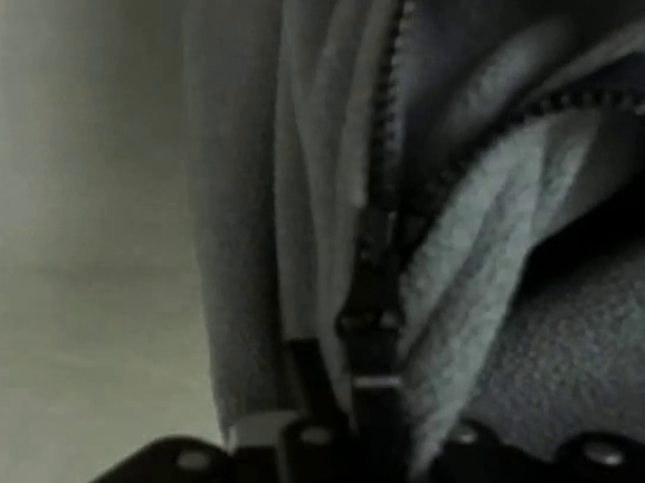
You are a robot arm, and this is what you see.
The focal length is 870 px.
Query: How far back from the lens is pixel <604, 370>?
A: 14.4 inches B: 6.7 inches
Result: B
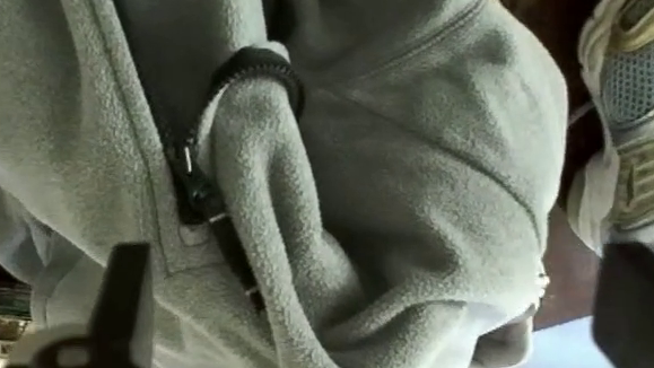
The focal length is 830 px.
Query: How far back from the lens is pixel <406, 49>?
A: 5.5 inches B: 13.0 inches C: 8.5 inches
Result: B
